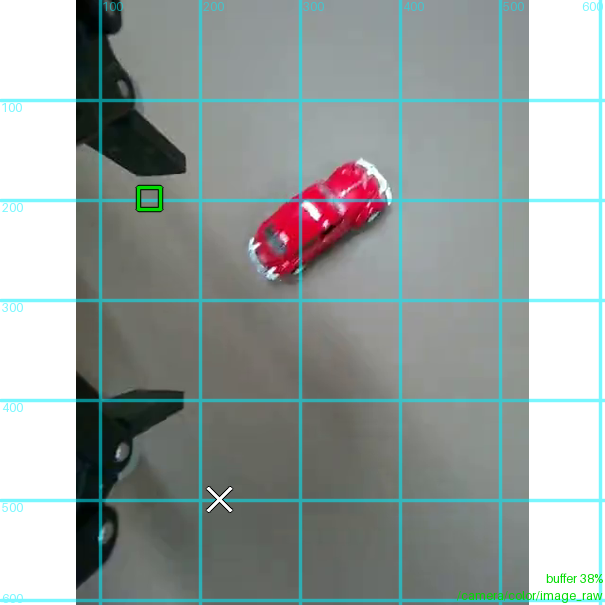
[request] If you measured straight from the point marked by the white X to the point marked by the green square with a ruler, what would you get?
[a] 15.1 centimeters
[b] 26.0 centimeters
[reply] b
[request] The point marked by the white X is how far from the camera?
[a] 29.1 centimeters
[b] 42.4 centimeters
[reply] a
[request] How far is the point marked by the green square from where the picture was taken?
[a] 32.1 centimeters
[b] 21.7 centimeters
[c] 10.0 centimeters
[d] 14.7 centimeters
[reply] a
